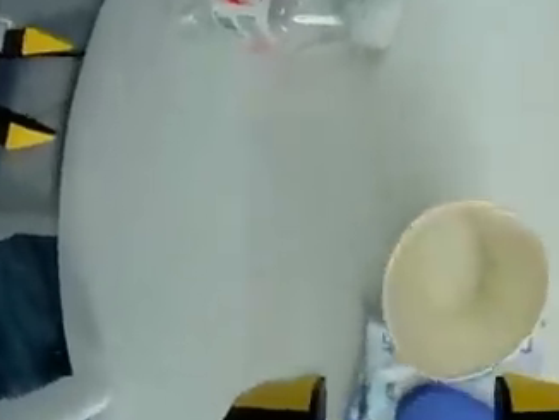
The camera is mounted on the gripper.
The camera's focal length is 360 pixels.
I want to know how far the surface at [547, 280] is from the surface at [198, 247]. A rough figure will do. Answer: 22 cm
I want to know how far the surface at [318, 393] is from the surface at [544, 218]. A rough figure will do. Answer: 17 cm
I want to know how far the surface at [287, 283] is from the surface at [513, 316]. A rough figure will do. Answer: 14 cm
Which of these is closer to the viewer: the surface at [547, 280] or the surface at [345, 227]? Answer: the surface at [547, 280]
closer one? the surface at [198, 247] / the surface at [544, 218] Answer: the surface at [544, 218]
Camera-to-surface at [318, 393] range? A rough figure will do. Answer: 10 cm
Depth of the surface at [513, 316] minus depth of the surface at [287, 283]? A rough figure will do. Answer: -12 cm
